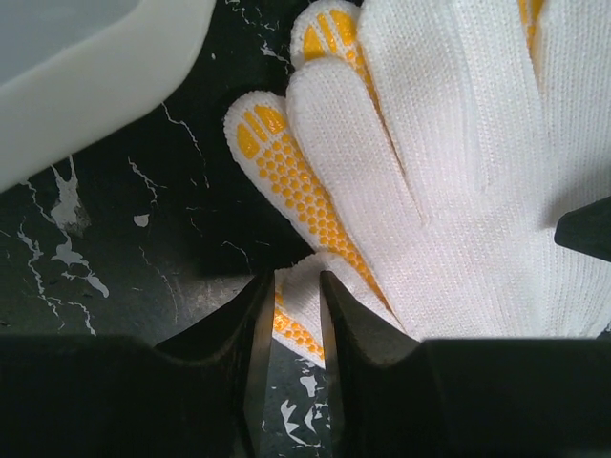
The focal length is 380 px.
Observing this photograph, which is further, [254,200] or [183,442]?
[254,200]

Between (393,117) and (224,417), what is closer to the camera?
(224,417)

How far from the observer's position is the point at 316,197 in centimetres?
13.8

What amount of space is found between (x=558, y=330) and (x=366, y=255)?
0.351ft

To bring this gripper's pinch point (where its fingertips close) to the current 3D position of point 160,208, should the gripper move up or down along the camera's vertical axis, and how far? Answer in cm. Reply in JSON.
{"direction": "up", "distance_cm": 2.8}

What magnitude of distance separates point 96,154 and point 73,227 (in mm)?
29

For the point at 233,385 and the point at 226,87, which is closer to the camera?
the point at 233,385

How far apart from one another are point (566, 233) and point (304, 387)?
0.439ft

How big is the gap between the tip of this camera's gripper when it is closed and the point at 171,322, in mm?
57

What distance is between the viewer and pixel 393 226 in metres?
0.141

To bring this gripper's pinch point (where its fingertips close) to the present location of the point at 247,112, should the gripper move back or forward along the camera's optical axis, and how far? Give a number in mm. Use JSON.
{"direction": "back", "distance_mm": 26}

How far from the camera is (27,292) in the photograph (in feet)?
0.467

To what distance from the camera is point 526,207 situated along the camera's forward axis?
0.487 feet

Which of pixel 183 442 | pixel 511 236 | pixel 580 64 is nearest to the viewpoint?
pixel 183 442

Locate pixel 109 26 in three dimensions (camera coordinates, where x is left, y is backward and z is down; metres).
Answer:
(0.024, -0.047, -0.026)

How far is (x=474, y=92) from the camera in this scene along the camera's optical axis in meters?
0.123

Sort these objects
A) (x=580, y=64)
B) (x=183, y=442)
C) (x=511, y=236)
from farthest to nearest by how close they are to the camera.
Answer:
(x=511, y=236) > (x=580, y=64) > (x=183, y=442)

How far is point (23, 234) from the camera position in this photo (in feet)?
0.440

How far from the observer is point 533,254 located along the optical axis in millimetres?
158

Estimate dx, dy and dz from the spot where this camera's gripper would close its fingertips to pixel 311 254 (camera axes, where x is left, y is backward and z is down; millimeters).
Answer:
(-6, -8, -9)

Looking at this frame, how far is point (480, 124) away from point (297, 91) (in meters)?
0.067

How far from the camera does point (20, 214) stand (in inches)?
5.18

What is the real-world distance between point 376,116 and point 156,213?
0.087 meters

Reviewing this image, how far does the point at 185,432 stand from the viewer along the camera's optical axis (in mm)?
46

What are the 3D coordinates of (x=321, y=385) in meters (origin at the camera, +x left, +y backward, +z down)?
(-0.011, -0.186, 0.076)

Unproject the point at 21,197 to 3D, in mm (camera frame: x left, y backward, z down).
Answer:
(97, -130, -12)

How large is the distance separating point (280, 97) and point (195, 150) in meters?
0.036
